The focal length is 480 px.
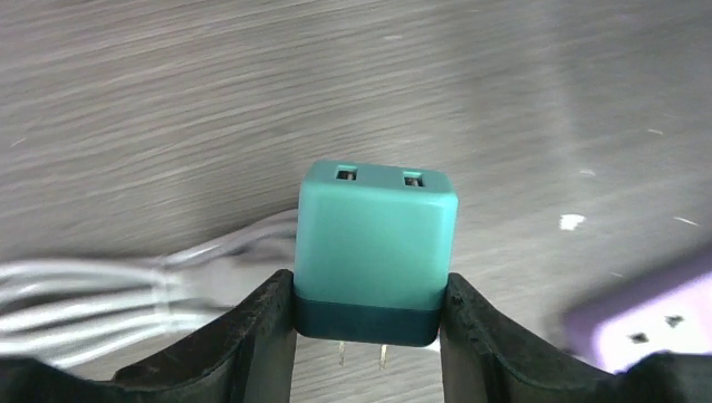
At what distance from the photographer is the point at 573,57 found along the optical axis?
0.25 meters

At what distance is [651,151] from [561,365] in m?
0.22

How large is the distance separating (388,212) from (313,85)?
14.3 centimetres

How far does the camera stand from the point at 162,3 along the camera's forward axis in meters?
0.24

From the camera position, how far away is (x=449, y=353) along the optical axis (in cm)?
11.6

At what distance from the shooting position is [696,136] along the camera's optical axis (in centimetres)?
25.2

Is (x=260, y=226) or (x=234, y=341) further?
(x=260, y=226)

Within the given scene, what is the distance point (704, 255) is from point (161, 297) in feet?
0.89

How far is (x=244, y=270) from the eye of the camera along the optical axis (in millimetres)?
189

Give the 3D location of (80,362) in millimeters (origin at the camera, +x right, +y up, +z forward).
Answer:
(-115, -67, 201)

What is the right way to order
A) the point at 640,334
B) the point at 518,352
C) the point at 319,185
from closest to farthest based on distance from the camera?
the point at 518,352, the point at 319,185, the point at 640,334

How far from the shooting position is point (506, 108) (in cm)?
24.8

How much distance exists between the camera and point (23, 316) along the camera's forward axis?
0.20 meters

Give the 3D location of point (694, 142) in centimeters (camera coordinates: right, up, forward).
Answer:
(18.2, 3.2, 25.2)

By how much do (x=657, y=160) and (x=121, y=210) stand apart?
274 millimetres

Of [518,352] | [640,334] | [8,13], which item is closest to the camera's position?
[518,352]

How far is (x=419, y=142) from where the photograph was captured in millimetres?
245

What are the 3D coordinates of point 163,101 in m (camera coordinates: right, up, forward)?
(-0.093, 0.048, 0.240)

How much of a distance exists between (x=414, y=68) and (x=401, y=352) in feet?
0.47

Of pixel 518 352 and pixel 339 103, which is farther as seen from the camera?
pixel 339 103

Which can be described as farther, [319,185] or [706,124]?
[706,124]

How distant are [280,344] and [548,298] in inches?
6.65

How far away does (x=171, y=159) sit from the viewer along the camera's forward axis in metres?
0.24
